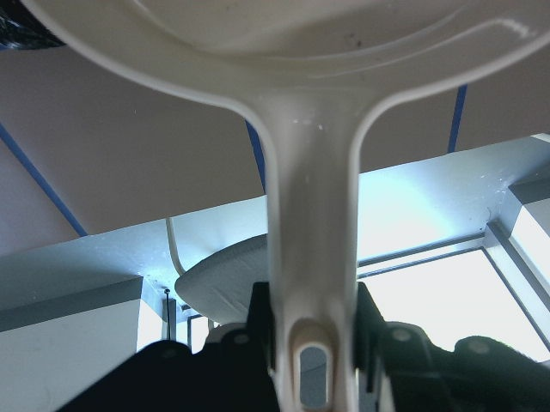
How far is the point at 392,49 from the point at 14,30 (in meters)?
0.218

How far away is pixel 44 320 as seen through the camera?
1633 mm

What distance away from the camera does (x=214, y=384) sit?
0.085m

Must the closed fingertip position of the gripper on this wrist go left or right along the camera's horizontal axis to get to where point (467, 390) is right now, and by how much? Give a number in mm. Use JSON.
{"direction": "right", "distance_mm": 35}

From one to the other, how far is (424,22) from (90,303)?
178.6cm

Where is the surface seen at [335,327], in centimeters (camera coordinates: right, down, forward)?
(1.8, 4.1, 13.4)

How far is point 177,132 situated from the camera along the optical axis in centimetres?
42.5

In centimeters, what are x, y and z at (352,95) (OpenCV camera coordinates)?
(2.3, -3.5, 13.0)

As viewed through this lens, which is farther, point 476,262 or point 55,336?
point 476,262

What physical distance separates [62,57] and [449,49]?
0.331 metres

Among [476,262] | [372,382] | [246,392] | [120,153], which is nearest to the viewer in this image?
[246,392]

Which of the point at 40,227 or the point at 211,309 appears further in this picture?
the point at 211,309

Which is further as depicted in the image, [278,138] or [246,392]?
[278,138]

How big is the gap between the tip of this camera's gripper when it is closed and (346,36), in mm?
114

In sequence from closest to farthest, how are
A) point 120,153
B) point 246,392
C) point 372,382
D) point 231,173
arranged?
point 246,392, point 372,382, point 120,153, point 231,173

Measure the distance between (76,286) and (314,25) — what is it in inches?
69.93

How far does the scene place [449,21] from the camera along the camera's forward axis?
16.8 centimetres

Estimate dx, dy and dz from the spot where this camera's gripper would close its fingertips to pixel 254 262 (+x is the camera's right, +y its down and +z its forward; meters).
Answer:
(-0.092, 0.132, 1.036)

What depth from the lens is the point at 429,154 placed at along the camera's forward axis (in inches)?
20.21

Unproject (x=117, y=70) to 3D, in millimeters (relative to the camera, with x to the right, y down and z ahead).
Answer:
(-52, -43, 128)

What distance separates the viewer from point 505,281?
2007mm

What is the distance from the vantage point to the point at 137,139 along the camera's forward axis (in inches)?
16.61

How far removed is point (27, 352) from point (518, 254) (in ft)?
7.192

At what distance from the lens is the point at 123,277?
5.571ft

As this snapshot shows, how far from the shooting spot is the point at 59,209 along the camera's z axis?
46.6cm

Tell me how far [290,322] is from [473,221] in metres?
2.092

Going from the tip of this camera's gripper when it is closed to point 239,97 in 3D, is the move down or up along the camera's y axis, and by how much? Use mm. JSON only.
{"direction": "up", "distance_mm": 74}
